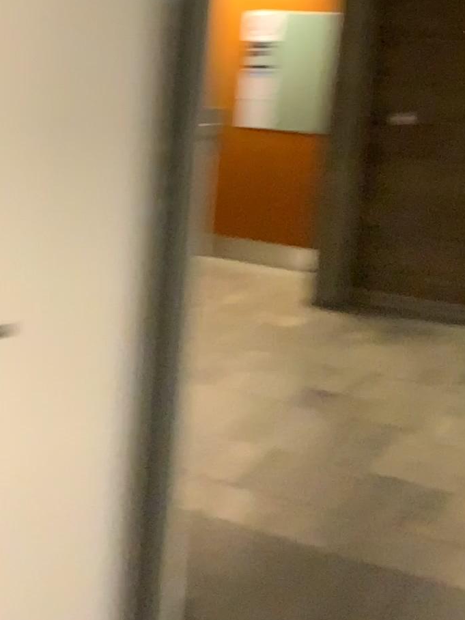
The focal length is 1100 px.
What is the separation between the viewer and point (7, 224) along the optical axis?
6.43ft

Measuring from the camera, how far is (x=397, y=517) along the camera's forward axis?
12.4 feet

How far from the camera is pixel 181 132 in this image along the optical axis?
6.85 feet

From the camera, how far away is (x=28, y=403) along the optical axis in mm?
2089

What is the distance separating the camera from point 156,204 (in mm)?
2186

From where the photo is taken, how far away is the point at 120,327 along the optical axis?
224cm

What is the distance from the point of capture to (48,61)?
1942 millimetres

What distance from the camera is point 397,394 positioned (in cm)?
512

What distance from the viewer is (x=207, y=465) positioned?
160 inches

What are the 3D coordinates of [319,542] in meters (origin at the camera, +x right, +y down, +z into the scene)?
(0.27, 0.72, 3.53)
